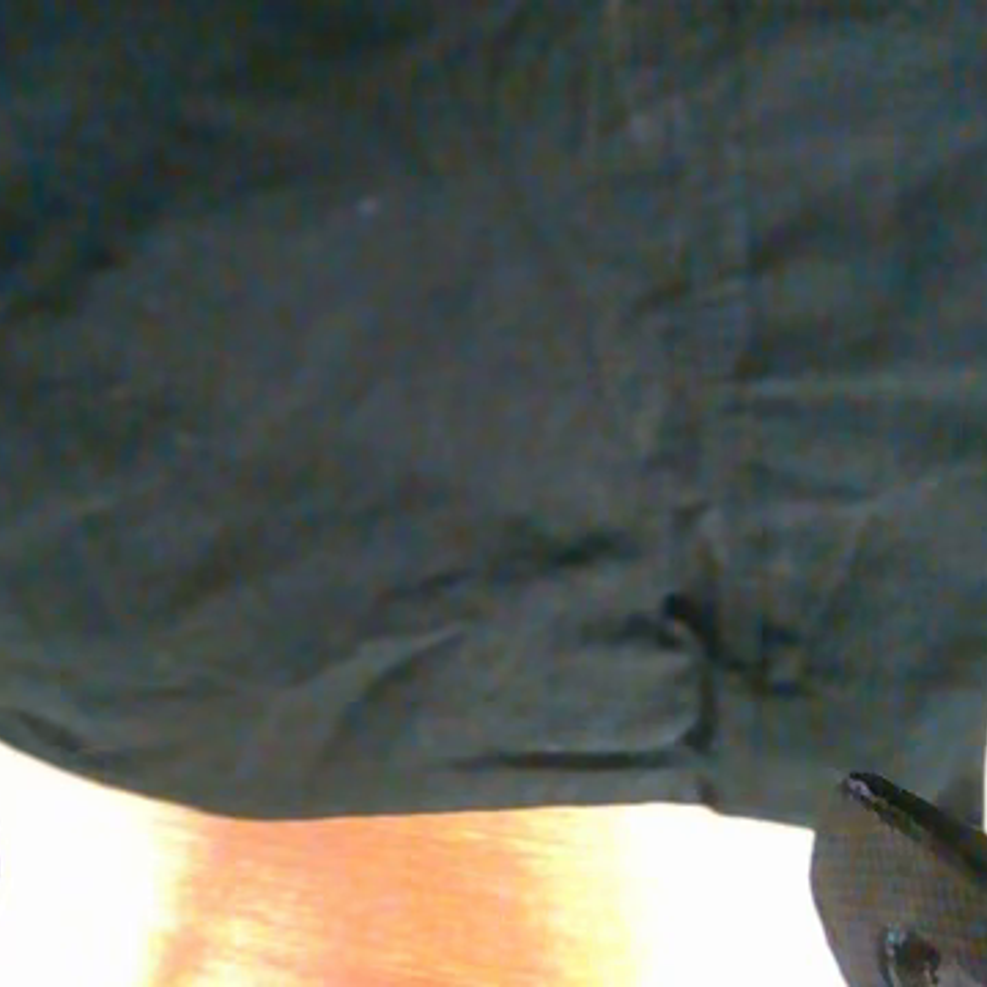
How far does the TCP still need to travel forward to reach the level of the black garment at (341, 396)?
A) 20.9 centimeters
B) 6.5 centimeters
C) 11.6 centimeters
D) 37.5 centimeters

C) 11.6 centimeters

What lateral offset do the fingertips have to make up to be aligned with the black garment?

1.4 centimeters left

